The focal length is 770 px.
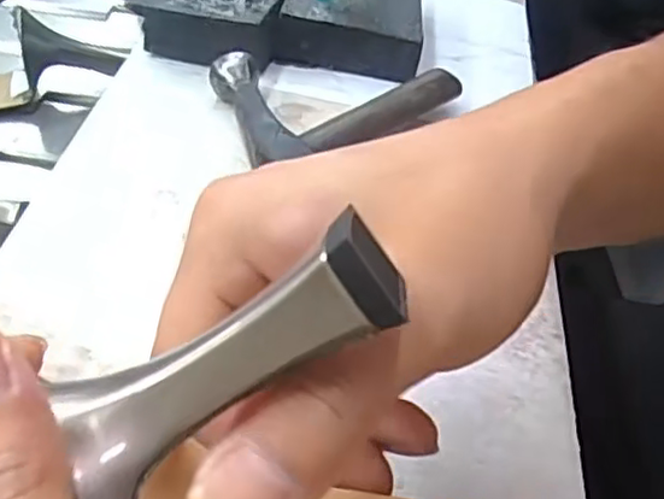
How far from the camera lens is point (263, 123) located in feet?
1.252

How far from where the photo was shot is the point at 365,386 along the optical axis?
0.163 meters

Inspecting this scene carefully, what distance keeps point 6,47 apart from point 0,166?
0.464 ft

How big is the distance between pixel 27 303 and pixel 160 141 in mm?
116

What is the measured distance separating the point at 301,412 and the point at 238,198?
6.4cm

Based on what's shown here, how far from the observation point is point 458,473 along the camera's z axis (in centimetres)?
29.0

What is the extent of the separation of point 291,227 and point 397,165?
0.032 meters

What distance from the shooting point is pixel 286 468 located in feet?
0.514

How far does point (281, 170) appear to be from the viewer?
0.202 m

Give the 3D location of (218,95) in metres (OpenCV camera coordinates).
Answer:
(-0.064, -0.088, 0.426)

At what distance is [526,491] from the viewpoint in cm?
28.8

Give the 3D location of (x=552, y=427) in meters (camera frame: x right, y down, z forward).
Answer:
(0.086, 0.068, 0.308)

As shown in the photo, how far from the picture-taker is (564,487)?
0.950ft

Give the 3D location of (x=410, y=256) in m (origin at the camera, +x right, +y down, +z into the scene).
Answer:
(0.018, 0.001, 0.179)

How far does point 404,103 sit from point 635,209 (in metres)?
0.196

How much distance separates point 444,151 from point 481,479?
0.472 ft

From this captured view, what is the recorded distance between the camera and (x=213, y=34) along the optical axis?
44.3 centimetres

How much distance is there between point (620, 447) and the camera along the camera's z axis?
1.661 ft
